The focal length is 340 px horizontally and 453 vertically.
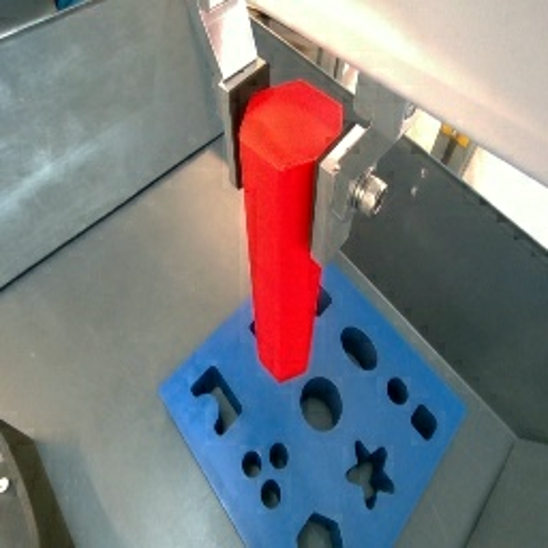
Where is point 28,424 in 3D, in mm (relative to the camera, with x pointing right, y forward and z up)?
(-268, 372, -127)

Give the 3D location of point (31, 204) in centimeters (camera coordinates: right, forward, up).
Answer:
(-34.5, 48.1, 7.6)

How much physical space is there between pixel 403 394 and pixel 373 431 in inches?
2.08

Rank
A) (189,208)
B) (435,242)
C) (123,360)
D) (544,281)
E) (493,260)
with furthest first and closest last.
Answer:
(189,208) → (123,360) → (435,242) → (493,260) → (544,281)

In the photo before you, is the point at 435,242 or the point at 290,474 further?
the point at 435,242

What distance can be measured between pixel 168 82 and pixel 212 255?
26.1cm

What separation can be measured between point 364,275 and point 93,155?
0.441 metres

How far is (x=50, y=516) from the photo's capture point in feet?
1.009

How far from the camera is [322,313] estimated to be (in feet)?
1.405

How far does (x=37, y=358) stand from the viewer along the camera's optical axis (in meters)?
0.405

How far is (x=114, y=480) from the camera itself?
0.351m

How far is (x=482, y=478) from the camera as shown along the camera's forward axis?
36.6 centimetres

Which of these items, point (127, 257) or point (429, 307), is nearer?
point (429, 307)

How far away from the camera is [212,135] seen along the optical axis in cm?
60.5

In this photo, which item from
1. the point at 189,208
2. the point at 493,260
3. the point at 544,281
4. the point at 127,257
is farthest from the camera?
the point at 189,208

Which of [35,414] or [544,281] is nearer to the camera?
[544,281]

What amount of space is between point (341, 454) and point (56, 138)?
1.657 feet

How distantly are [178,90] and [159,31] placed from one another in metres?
0.077

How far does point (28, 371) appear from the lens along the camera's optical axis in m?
0.398

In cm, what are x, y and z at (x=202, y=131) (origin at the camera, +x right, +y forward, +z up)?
(-11.7, 59.3, 19.0)

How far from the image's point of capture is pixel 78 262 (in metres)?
0.468

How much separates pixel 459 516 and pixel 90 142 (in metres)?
0.617

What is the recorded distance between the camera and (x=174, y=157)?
56.8 centimetres
